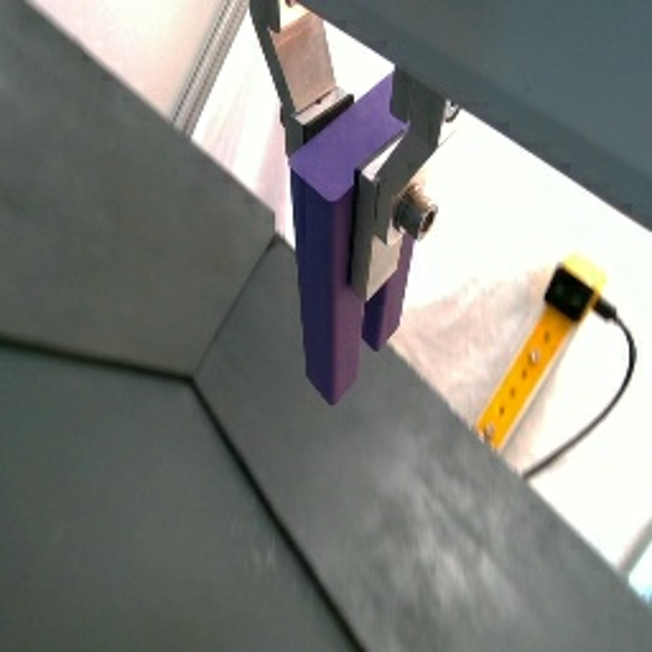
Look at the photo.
The segment joining the point at (156,426) and the yellow tape measure at (536,360) has a length of 15.7 inches.
The z-distance from the camera to the point at (513,350) is 19.4 inches.
Between the yellow tape measure at (536,360) and the point at (120,515), the one that lies farther from the camera is the yellow tape measure at (536,360).
From the viewpoint of this photo, the point at (294,429) is 15.7 inches away.
The depth of the point at (396,607) is 12.3 inches.
